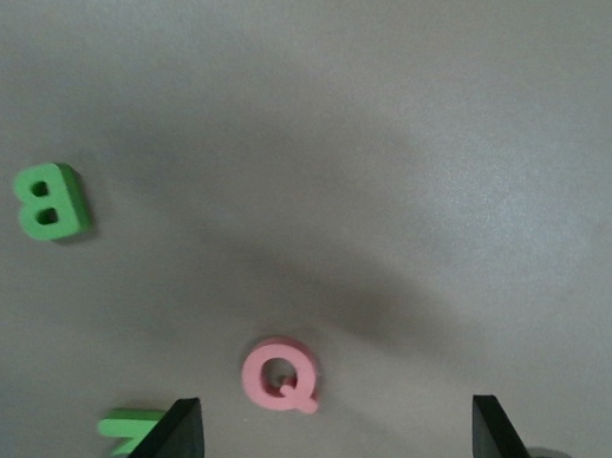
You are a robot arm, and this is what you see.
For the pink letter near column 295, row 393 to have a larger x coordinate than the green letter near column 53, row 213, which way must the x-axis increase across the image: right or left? right
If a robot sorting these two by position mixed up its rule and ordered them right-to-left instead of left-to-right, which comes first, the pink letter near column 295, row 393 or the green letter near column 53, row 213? the pink letter
